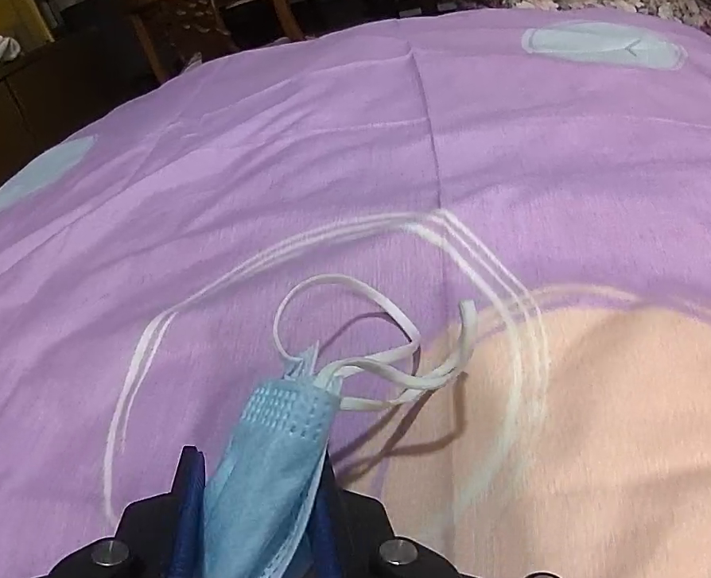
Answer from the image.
Compute the depth of the surface at 604,231 in camera coordinates.
17.2 cm

Compute the depth of the surface at 147,437 in camera coordinates.
14.6 cm

Compute the depth of the surface at 639,201 in camera coordinates.
18.2 cm

Compute the depth of the surface at 375,235 in camera coordinates.
19.4 cm

Compute the depth of the surface at 169,384 in camera coordinates.
16.2 cm

Compute the depth of the surface at 654,307 in camera coordinates.
14.1 cm

